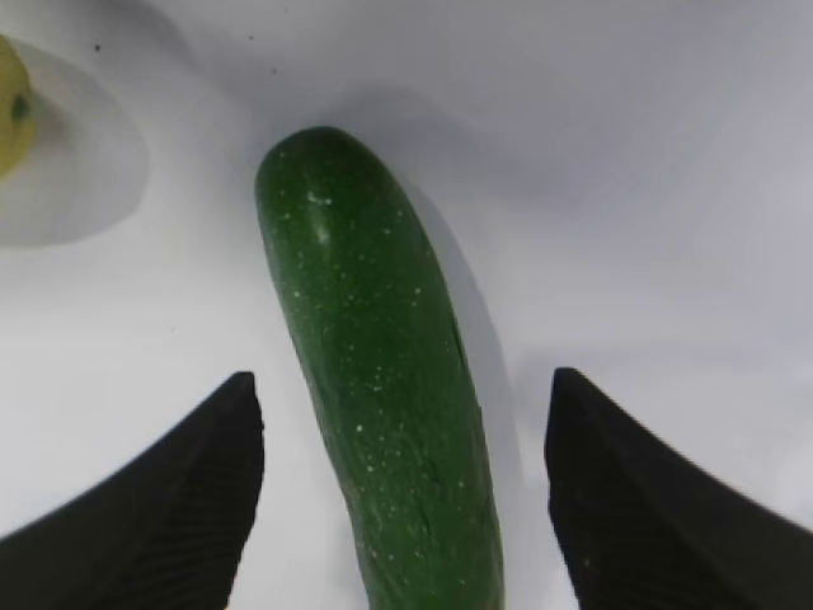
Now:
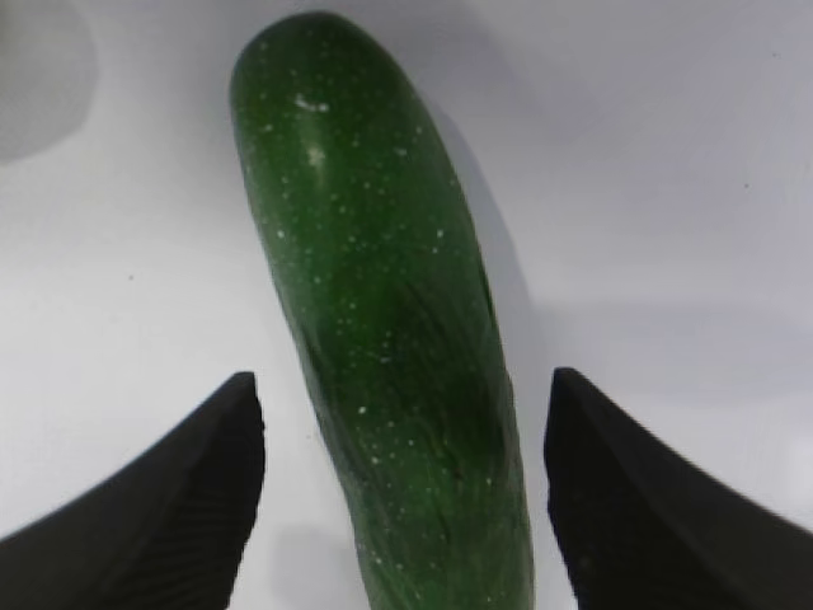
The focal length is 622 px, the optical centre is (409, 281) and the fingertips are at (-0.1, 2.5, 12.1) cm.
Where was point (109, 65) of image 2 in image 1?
[160, 165]
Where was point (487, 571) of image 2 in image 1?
[461, 557]
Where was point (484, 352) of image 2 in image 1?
[456, 382]
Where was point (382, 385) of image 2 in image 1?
[375, 408]
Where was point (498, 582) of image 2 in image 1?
[471, 567]
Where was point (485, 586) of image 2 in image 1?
[460, 570]
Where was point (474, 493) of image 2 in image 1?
[449, 494]
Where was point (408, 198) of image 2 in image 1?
[393, 265]
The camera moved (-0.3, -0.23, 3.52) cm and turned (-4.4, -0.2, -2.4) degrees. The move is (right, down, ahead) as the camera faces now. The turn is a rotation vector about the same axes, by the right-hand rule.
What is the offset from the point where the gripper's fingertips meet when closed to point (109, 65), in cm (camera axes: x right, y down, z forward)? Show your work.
Match in image 1: (160, 165)
Lens distortion: small
Corrected for the turn = (160, 165) rotated by (4.4, 0.2, 2.4) degrees = (164, 104)
Shift in x = 164 - 109 = 55 px
Pixels from centre = 164 - 409 = -245 px
Depth = (focal length · move right - pixels from centre · move ahead) / shift = (622 · (-0.3) - (-245) · 3.52) / 55 = (-186.6 - (-862.4)) / 55 = 675.8 / 55 = 12.3 cm
Right of the camera = (x - centre x) · depth / focal length = (109 - 409) · 12.3 / 622 = -5.9 cm
Down from the camera = (y - centre y) · depth / focal length = (65 - 281) · 12.3 / 622 = -4.3 cm
Offset = (right, down, depth) - fingertips = (-5.9, -4.3, 12.3) - (-0.1, 2.5, 12.1) = (-5.8, -6.8, 0.2) cm
If I closed now, would that point be between the fingertips? no
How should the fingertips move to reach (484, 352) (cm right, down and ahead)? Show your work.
Match in image 1: (456, 382)
Lens distortion: small
Corrected for the turn = (456, 382) rotated by (4.4, 0.2, 2.4) degrees = (454, 335)
Shift in x = 454 - 484 = -30 px
Pixels from centre = 454 - 409 = 45 px
Depth = (focal length · move right - pixels from centre · move ahead) / shift = (622 · (-0.3) - 45 · 3.52) / (-30) = (-186.6 - 158.4) / (-30) = -345 / (-30) = 11.5 cm
Right of the camera = (x - centre x) · depth / focal length = (484 - 409) · 11.5 / 622 = 1.4 cm
Down from the camera = (y - centre y) · depth / focal length = (352 - 281) · 11.5 / 622 = 1.3 cm
Offset = (right, down, depth) - fingertips = (1.4, 1.3, 11.5) - (-0.1, 2.5, 12.1) = (1.5, -1.2, -0.6) cm
If I closed now, would that point be between the fingertips? maybe
